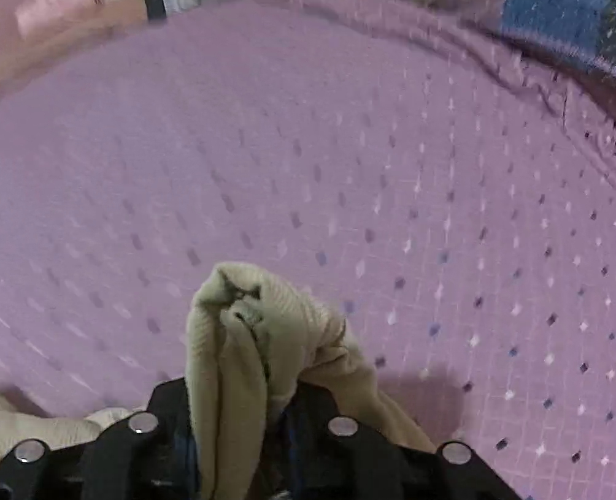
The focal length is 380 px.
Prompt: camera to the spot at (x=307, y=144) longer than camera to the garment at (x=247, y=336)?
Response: Yep.

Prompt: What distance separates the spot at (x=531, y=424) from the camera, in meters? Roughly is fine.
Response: Roughly 0.21 m from the viewpoint.

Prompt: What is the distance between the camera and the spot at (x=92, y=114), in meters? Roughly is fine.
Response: Approximately 0.53 m.

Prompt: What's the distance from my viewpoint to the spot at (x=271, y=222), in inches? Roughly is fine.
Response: Roughly 14 in from the viewpoint.

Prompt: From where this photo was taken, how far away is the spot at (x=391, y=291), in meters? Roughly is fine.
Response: Looks like 0.29 m.

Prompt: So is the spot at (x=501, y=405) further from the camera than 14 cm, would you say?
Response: Yep.

